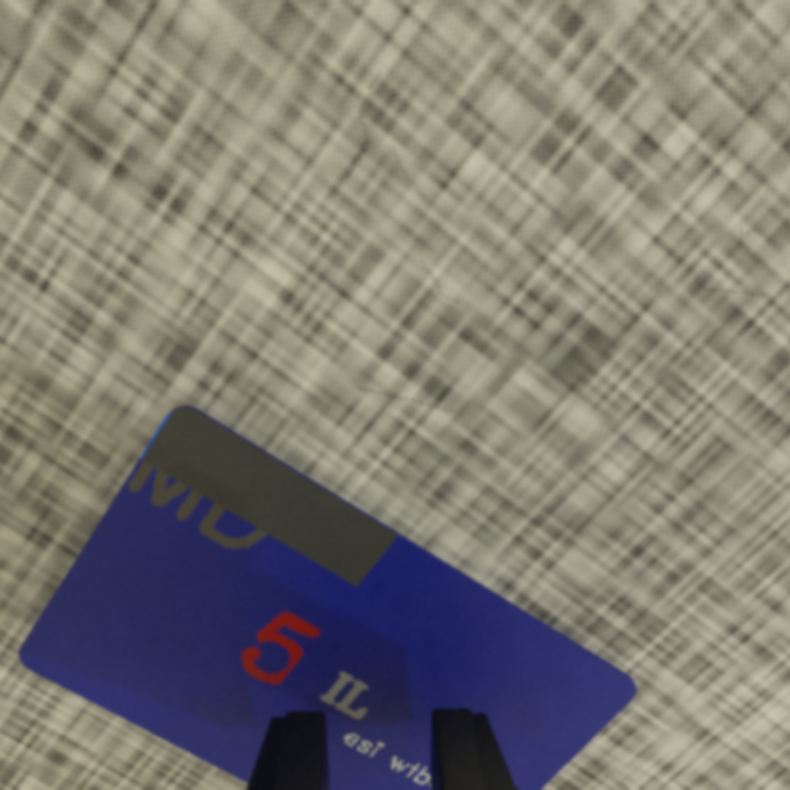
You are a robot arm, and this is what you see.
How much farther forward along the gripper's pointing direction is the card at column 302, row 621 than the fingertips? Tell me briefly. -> Approx. 7 mm.
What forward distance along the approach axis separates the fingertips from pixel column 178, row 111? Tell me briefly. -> Looks like 11 mm.
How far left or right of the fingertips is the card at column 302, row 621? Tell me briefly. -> It comes to 12 mm to the left.
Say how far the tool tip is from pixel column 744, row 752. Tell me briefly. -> roughly 62 mm
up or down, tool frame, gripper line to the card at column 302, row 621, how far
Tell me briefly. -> Estimate: 18 mm up.
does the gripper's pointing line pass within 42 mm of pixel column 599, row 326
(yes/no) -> No
